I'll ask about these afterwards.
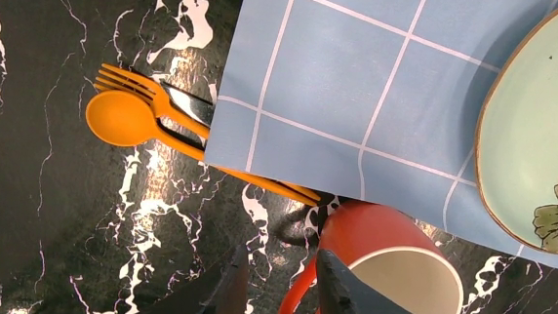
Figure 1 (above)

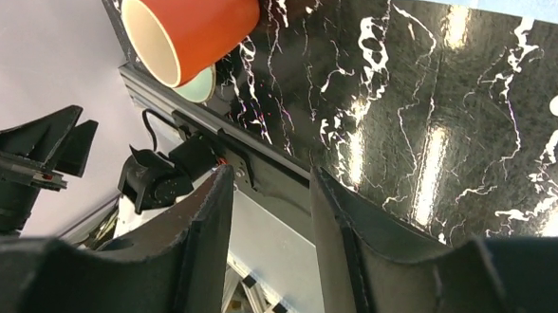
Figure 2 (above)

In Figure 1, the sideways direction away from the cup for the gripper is left.
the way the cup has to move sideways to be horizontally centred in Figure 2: right.
